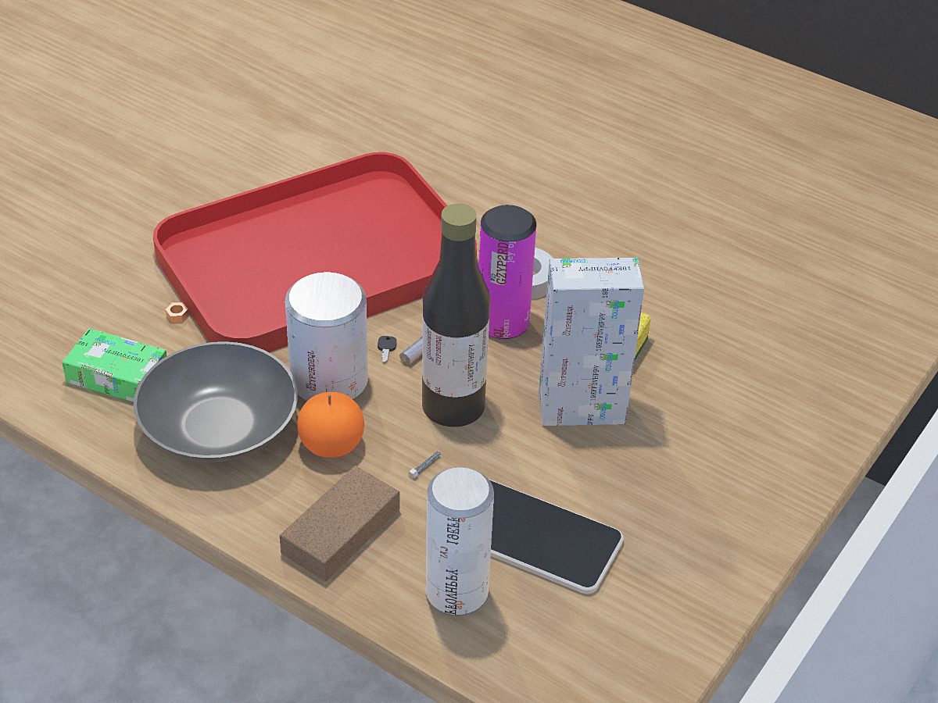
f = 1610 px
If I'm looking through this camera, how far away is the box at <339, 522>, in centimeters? 138 cm
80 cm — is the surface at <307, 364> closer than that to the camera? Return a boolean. false
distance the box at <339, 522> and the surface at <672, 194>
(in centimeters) 60 cm
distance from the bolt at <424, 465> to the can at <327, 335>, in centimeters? 15 cm
